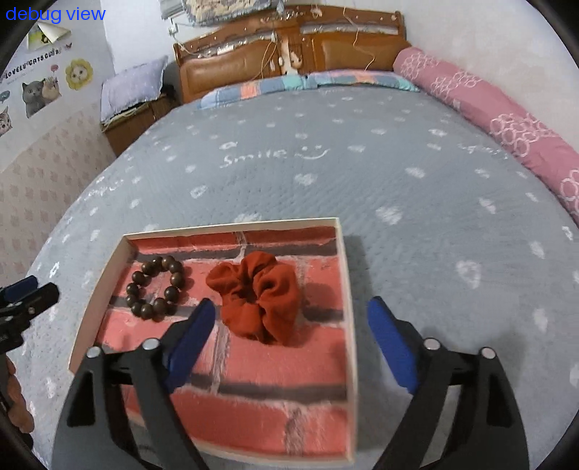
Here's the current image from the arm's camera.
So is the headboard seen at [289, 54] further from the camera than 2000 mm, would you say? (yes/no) No.
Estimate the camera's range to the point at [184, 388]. 161 mm from the camera.
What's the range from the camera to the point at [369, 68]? About 1132 mm from the camera.
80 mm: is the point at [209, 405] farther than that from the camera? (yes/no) Yes.
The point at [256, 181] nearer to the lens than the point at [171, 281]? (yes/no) No.
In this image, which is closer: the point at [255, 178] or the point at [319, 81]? Should be the point at [255, 178].
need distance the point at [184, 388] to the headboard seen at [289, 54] ~1733 mm
